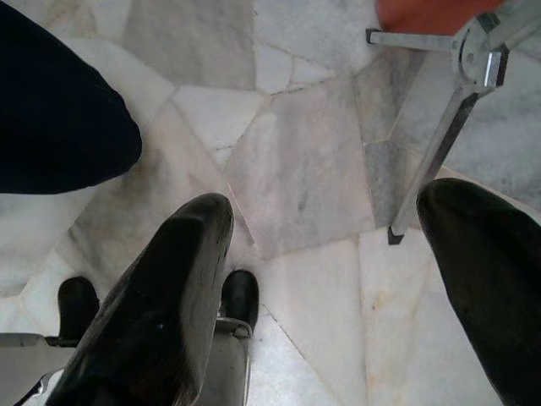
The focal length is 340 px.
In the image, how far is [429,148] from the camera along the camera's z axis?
1.686 ft

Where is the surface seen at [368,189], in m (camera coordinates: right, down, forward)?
(0.182, -0.018, 0.654)

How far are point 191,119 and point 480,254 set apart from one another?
0.646 metres

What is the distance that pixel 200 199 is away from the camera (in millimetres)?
95

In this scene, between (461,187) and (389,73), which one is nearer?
(461,187)

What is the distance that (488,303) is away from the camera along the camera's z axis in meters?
0.069

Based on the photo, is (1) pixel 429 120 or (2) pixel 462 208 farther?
(1) pixel 429 120

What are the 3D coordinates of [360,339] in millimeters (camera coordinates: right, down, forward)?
(162, 257, 630)

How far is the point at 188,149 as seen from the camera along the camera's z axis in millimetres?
658

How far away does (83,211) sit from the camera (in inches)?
25.25

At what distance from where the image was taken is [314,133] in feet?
2.170

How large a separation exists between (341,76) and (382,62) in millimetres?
85

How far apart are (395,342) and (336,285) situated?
0.487 feet

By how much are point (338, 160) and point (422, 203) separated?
57.2 centimetres

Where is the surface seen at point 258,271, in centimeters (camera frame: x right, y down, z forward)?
(-2.6, 13.5, 64.0)

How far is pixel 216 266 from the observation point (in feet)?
0.266

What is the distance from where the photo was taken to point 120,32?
67.6cm

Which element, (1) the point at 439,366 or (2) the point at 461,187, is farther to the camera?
(1) the point at 439,366

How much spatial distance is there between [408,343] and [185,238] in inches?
26.53

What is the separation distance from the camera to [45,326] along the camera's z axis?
623mm

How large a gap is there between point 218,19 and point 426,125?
458mm
